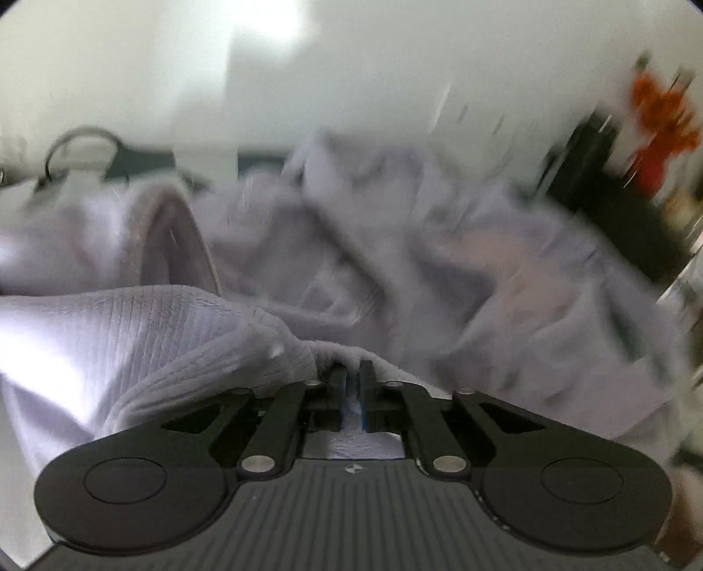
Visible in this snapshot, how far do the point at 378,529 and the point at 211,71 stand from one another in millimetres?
521

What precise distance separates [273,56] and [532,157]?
1.798 ft

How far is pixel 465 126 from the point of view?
0.520 meters

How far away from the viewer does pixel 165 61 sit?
0.321 m

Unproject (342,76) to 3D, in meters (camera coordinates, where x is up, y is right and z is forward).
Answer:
(0.332, -0.019, 0.419)

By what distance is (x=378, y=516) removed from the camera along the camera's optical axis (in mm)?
47

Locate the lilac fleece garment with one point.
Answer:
(132, 334)

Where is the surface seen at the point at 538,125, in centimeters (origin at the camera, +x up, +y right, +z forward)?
(35.0, 37.6, 53.5)

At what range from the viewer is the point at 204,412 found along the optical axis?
78 mm

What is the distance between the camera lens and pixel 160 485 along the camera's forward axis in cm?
4.7

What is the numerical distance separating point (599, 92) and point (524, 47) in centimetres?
24.8

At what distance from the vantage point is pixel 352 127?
48.8cm

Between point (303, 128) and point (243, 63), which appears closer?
point (243, 63)

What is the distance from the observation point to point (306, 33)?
1.165 feet

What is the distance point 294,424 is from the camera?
0.250 feet

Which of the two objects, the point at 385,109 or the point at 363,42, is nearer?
the point at 363,42

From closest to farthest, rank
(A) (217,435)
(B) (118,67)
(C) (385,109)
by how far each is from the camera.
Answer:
1. (A) (217,435)
2. (B) (118,67)
3. (C) (385,109)

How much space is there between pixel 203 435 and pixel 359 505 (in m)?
0.039
